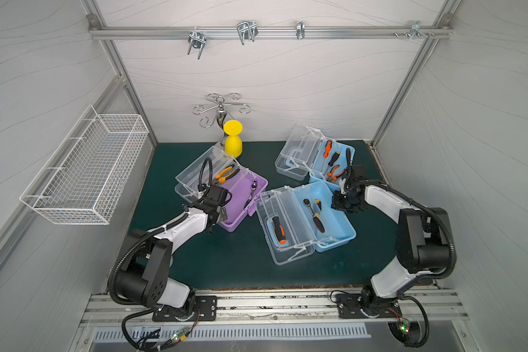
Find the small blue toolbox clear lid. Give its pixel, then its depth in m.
(298, 158), 1.038 m
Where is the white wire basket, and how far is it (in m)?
(94, 163), 0.732 m
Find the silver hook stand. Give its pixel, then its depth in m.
(218, 112), 0.965 m
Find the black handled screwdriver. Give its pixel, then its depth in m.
(335, 157), 1.160 m
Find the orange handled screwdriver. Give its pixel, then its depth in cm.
(329, 145), 110.6 cm
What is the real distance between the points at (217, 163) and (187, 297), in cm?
53.0
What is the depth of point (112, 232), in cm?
88.3
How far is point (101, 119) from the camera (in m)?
0.781
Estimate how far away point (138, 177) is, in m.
1.090
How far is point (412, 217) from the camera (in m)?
0.491
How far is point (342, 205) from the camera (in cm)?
85.1
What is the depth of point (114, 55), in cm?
87.6
